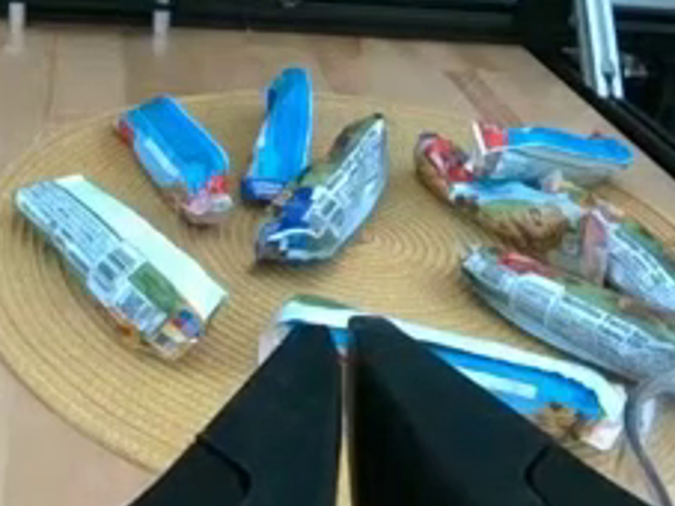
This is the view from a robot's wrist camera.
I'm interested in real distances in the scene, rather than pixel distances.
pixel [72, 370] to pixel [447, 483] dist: 30.3 centimetres
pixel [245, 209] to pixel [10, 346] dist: 15.7 centimetres
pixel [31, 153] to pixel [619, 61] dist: 45.5 centimetres
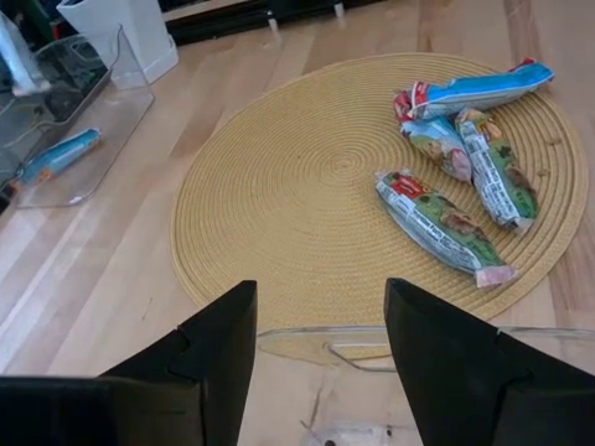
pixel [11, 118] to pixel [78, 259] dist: 32.6 centimetres
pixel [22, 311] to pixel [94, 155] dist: 25.8 centimetres
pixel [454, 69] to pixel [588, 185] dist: 20.4 centimetres
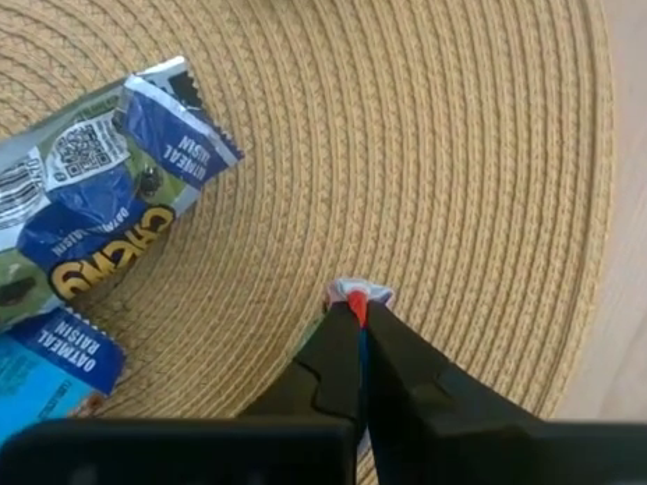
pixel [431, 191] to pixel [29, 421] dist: 12.3 centimetres
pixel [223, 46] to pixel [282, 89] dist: 1.9 centimetres
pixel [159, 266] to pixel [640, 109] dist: 16.4 centimetres
